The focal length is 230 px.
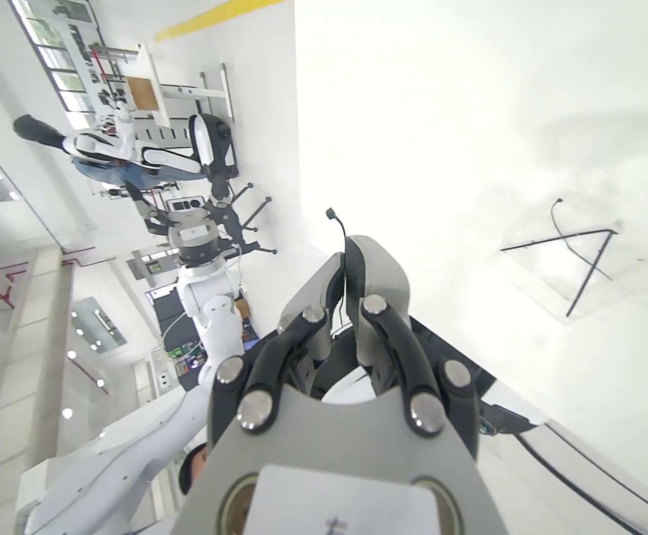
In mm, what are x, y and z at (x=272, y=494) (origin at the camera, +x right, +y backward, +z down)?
(-14, -44, 48)

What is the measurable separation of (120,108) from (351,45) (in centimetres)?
285.0

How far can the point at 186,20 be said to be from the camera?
7.929 ft

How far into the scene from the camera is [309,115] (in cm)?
45.9

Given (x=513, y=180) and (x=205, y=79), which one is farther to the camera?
(x=205, y=79)

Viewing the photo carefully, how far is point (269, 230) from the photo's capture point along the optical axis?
2.56 m

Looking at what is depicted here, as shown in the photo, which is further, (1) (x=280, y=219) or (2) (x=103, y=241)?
(2) (x=103, y=241)

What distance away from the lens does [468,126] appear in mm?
258

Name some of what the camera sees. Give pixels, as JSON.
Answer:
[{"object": "black tie", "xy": [331, 214]}]

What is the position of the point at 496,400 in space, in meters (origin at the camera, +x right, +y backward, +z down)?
(0.464, -0.684, 0.456)

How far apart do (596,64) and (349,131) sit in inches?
11.51

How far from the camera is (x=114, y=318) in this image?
5.06 m

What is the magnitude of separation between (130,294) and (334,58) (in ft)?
22.62

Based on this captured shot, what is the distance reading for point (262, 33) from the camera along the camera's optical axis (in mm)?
1556

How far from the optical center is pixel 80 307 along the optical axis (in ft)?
15.56

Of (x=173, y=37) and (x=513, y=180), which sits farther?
(x=173, y=37)

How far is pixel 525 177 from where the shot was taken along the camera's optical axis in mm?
234

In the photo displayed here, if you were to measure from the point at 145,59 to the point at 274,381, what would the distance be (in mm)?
3074
